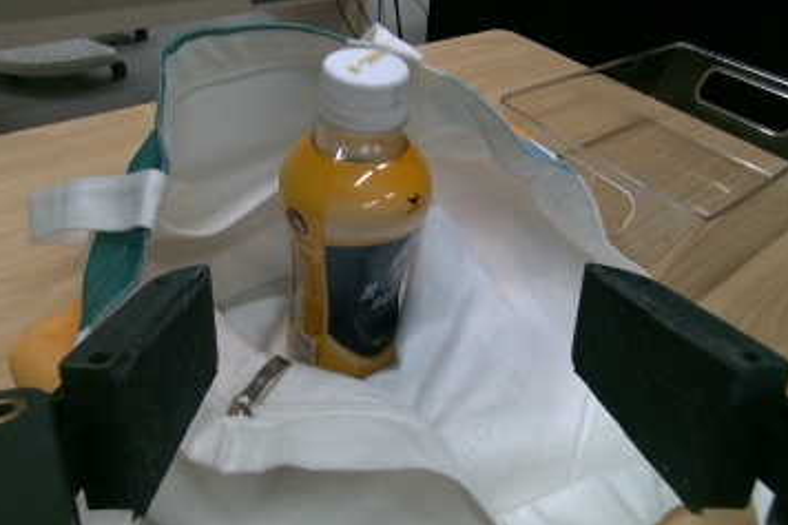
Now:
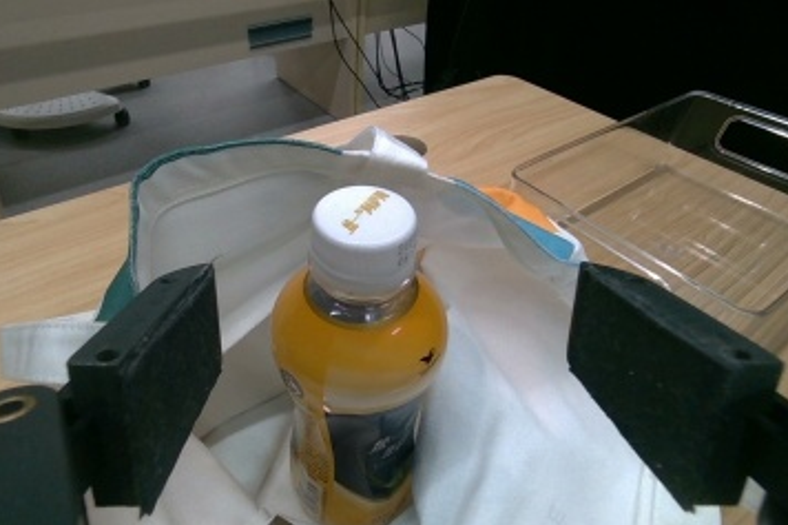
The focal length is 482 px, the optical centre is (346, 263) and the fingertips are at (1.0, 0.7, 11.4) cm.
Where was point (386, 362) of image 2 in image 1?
[379, 195]
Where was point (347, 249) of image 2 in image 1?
[351, 86]
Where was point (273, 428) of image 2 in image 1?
[273, 306]
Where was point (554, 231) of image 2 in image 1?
[536, 148]
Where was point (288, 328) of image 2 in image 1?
[296, 170]
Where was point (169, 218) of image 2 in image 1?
[190, 99]
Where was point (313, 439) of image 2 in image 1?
[310, 289]
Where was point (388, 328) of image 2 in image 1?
[381, 167]
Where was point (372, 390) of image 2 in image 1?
[366, 223]
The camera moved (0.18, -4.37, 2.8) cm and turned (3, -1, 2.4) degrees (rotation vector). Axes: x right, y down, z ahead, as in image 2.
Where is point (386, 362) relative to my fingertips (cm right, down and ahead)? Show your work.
Match in image 1: (379, 195)
Lens distortion: small
Without the rotation = (379, 195) rotated by (-3, 1, -2.4) degrees = (385, 219)
Parallax in y = 219 - 362 = -143 px
Pixels from centre = 219 - 263 = -44 px
Depth = (focal length * move down - pixels from centre * move ahead) / parallax = (482 * (-4.37) - (-44) * 2.8) / (-143) = (-2106.34 - (-123.2)) / (-143) = -1983.14 / (-143) = 13.9 cm
Right of the camera = (x - centre x) * depth / focal length = (386 - 346) * 13.9 / 482 = 1.2 cm
Down from the camera = (y - centre y) * depth / focal length = (362 - 263) * 13.9 / 482 = 2.9 cm
From the fingertips = (right, down, depth) - fingertips = (1.2, 2.9, 13.9) - (1.0, 0.7, 11.4) = (0.2, 2.2, 2.5) cm
Between the fingers? no
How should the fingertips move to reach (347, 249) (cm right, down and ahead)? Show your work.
Match in image 1: (351, 86)
Lens distortion: small
Without the rotation = (351, 86) rotated by (-3, 1, -2.4) degrees = (352, 114)
Parallax in y = 114 - 249 = -135 px
Pixels from centre = 114 - 263 = -149 px
Depth = (focal length * move down - pixels from centre * move ahead) / parallax = (482 * (-4.37) - (-149) * 2.8) / (-135) = (-2106.34 - (-417.2)) / (-135) = -1689.14 / (-135) = 12.5 cm
Right of the camera = (x - centre x) * depth / focal length = (347 - 346) * 12.5 / 482 = 0.0 cm
Down from the camera = (y - centre y) * depth / focal length = (249 - 263) * 12.5 / 482 = -0.4 cm
From the fingertips = (right, down, depth) - fingertips = (0.0, -0.4, 12.5) - (1.0, 0.7, 11.4) = (-1.0, -1.1, 1.1) cm
Between the fingers? maybe
